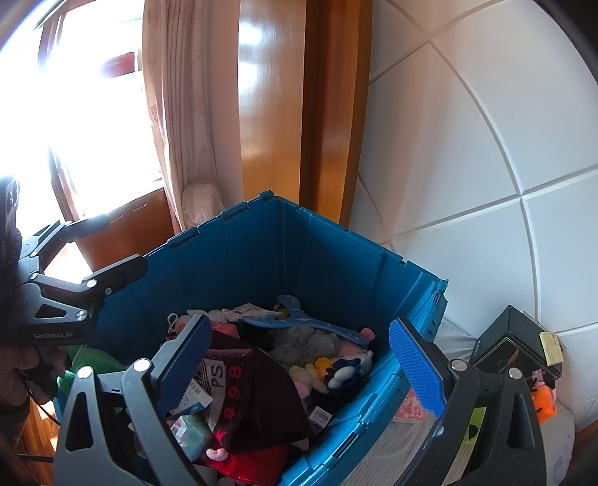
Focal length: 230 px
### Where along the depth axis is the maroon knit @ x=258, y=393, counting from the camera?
Approximately 9.5 inches

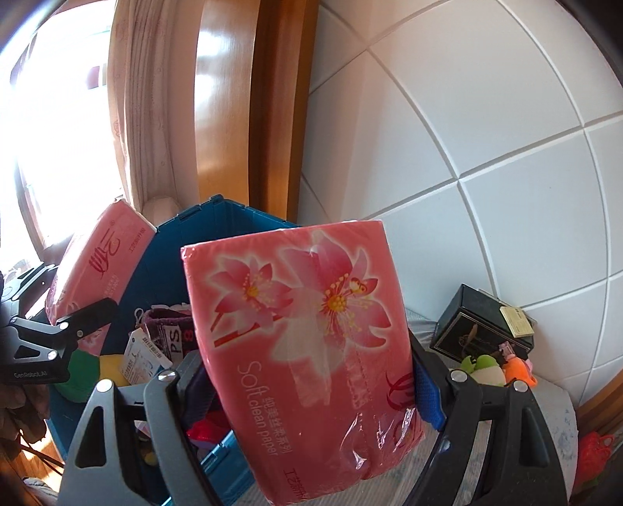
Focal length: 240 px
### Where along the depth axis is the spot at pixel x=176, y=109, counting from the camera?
Approximately 38.8 inches

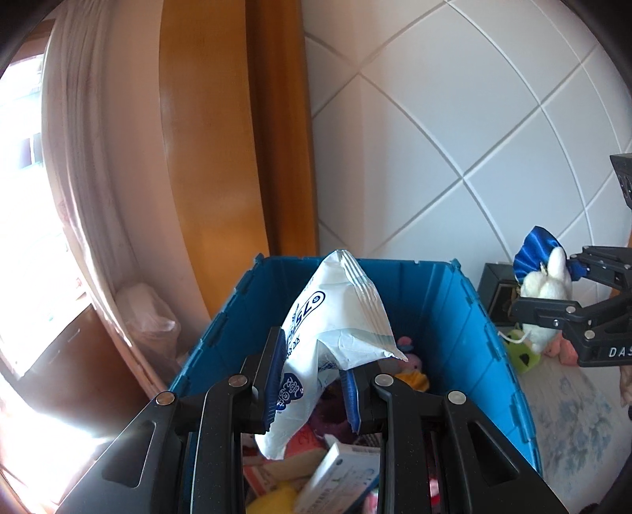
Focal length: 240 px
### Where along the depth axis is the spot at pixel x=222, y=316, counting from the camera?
Approximately 13.2 inches

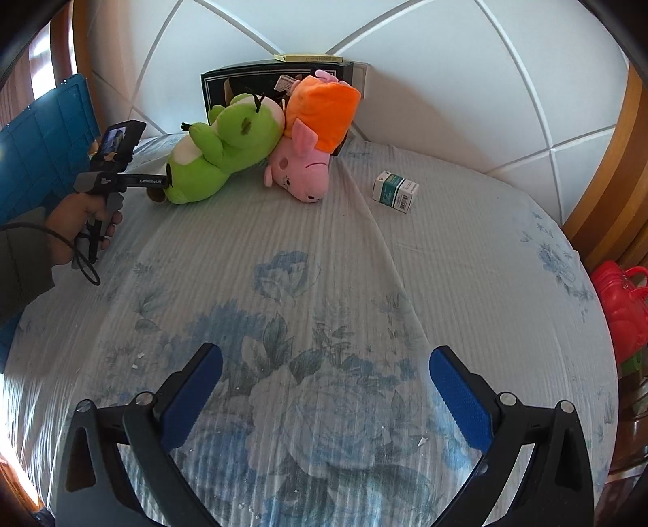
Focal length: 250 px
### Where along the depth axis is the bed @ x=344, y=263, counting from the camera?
Approximately 11.3 inches

